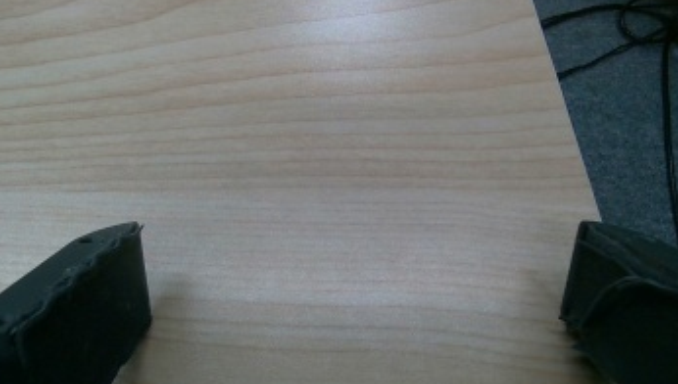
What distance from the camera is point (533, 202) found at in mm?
111

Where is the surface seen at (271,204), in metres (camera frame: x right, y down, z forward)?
(-0.017, 0.003, 0.108)

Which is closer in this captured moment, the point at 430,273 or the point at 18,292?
the point at 18,292

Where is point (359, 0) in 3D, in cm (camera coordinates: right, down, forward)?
(0.7, -6.4, 14.7)

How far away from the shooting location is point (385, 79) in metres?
0.130

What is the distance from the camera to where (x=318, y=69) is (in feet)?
0.429

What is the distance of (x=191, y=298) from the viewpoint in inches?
3.76

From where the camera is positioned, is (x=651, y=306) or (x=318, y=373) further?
(x=318, y=373)

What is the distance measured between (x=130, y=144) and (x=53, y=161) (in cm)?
2.1

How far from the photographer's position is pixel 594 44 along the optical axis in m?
1.199

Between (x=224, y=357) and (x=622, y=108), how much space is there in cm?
125.9

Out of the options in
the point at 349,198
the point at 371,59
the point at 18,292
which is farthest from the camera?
the point at 371,59

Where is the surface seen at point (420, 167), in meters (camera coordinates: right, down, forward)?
(0.021, -0.006, 0.115)

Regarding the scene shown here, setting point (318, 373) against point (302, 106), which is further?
point (302, 106)

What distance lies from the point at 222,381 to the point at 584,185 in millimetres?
102

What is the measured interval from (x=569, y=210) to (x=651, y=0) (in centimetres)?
154.7

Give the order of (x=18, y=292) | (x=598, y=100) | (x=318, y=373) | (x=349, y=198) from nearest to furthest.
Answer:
(x=18, y=292)
(x=318, y=373)
(x=349, y=198)
(x=598, y=100)

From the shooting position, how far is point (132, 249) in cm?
7.6

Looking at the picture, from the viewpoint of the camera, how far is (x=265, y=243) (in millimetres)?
103

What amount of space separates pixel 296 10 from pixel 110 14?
62 millimetres

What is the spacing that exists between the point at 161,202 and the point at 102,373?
0.049 metres

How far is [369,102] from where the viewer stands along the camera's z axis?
125 mm

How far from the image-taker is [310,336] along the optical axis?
3.64 inches
